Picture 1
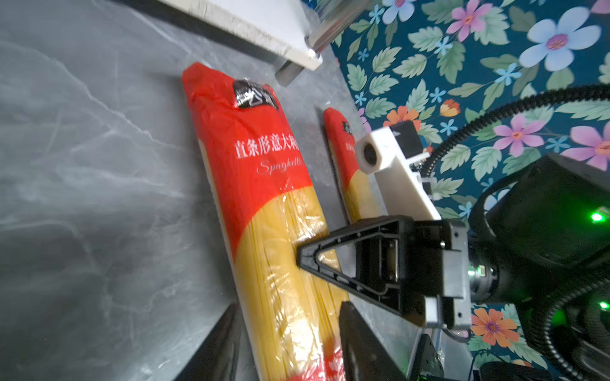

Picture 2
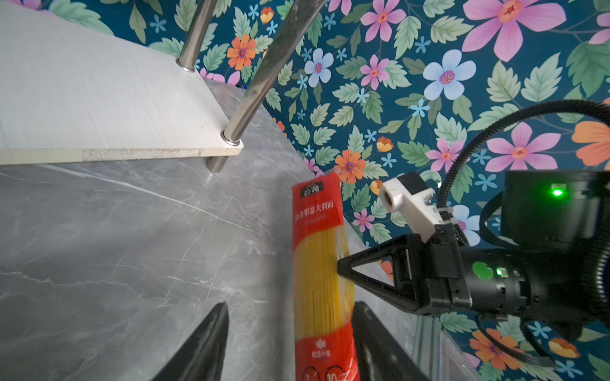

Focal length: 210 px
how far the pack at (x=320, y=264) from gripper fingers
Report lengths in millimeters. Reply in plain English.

From the fingertips, the distance to the pack at (x=320, y=264) comes to 153mm.

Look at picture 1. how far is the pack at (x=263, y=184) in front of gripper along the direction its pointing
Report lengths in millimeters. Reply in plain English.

The gripper's remaining advance to be level with the pack at (x=263, y=184) is 78mm.

